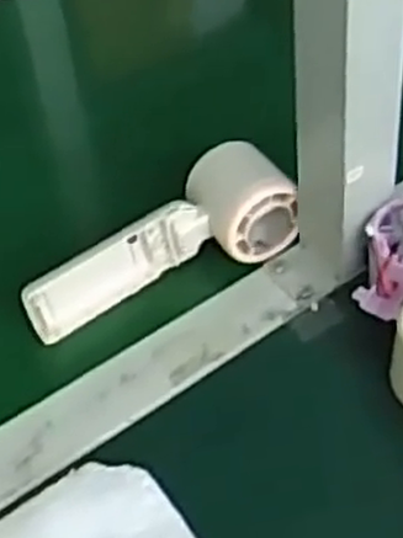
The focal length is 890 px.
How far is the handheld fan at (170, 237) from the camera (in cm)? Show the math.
Edge pixels: (38, 338), (285, 174)
Physical size ~ 17.1 cm
Size in pixels = sqrt((285 - 38)**2 + (338 - 174)**2) = 296 px
Depth = focal length * physical size / size in pixels = 890 * 17.1 / 296 = 51.4 cm
